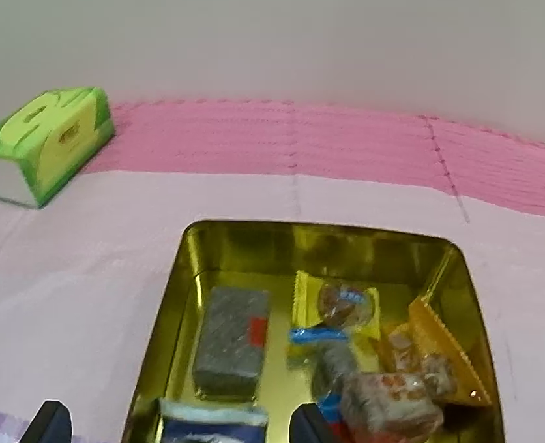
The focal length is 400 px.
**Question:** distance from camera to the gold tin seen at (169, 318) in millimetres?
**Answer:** 210 millimeters from the camera.

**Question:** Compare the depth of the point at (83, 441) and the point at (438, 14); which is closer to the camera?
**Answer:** The nearer one is the point at (83, 441).

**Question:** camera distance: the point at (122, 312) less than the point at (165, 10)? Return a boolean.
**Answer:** True

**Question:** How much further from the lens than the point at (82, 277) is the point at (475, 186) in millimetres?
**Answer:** Looks like 101 millimeters.

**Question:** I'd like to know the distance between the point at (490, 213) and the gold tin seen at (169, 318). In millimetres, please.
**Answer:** About 306 millimeters, straight-line.

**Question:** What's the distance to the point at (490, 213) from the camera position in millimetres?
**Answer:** Its depth is about 345 millimeters.

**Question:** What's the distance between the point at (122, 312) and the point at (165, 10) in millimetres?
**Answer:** Around 340 millimeters, point to point.

